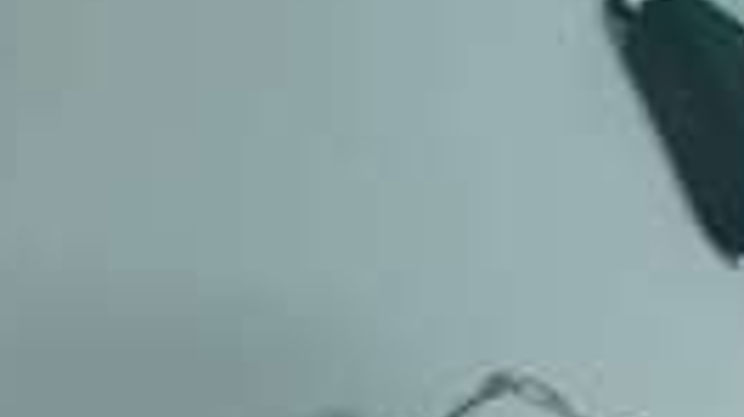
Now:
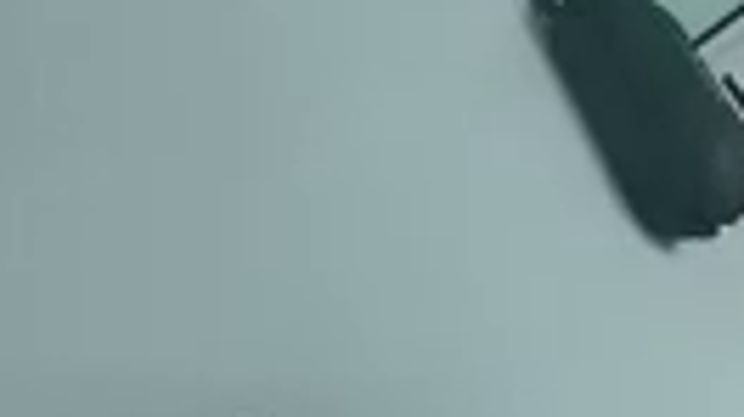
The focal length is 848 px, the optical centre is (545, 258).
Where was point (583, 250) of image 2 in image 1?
[651, 260]
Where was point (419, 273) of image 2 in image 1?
[535, 277]
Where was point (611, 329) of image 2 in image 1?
[691, 343]
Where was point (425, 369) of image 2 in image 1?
[546, 375]
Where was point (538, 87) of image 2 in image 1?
[613, 92]
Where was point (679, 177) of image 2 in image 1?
out of view
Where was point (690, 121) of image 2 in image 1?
out of view
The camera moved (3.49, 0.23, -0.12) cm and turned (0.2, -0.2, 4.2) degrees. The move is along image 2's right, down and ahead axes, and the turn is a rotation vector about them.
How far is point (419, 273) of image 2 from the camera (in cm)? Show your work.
Same point in image 1: (535, 277)
Lens distortion: small
With the camera's turn undone = (535, 277) rotated by (-0.2, 0.2, -4.2) degrees = (539, 281)
Disparity in x = 539 - 419 = 120 px
Pixels from centre = 539 - 545 = -6 px
Depth = (focal length × move right - pixels from centre × move ahead) / disparity = (848 × 3.49 - (-6) × (-0.12)) / 120 = (2959.52 - 0.72) / 120 = 2958.8 / 120 = 24.7 cm
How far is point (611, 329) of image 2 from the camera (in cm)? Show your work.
Same point in image 1: (691, 343)
Lens distortion: small
With the camera's turn undone = (691, 343) rotated by (-0.2, 0.2, -4.2) degrees = (700, 335)
Disparity in x = 700 - 611 = 89 px
Pixels from centre = 700 - 545 = 155 px
Depth = (focal length × move right - pixels from centre × move ahead) / disparity = (848 × 3.49 - 155 × (-0.12)) / 89 = (2959.52 - (-18.6)) / 89 = 2978.12 / 89 = 33.5 cm
